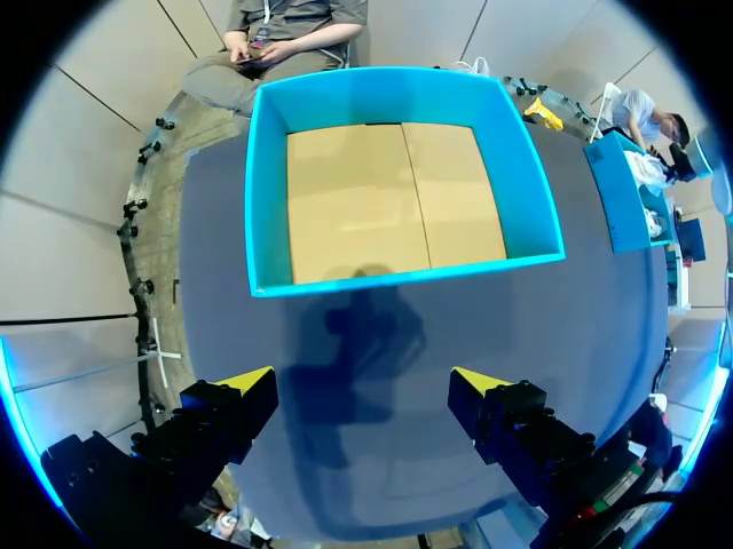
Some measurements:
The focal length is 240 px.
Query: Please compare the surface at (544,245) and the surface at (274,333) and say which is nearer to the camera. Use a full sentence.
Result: Looking at the surface at (544,245) and the surface at (274,333), what sits nearer the lens is the surface at (544,245).
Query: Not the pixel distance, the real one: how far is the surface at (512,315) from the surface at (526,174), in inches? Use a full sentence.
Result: Measured in 3D, the distance from the surface at (512,315) to the surface at (526,174) is 9.3 inches.
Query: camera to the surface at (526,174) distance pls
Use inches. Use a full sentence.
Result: Seen from the camera, the surface at (526,174) lies at a depth of 10.5 inches.
